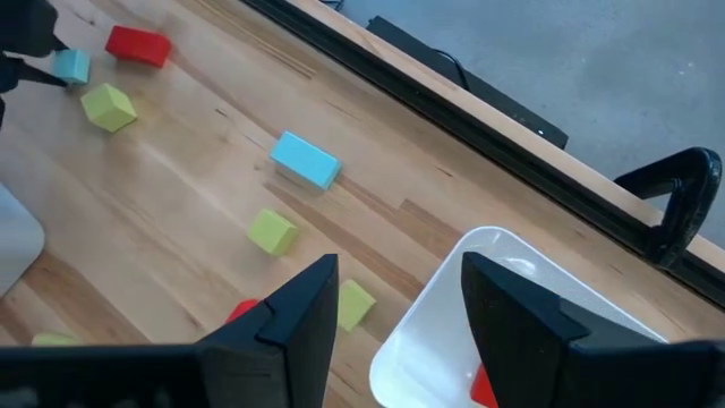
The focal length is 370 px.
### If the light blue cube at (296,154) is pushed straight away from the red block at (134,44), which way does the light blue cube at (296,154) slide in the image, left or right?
right

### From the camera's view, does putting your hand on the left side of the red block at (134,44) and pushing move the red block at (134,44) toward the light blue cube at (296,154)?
yes

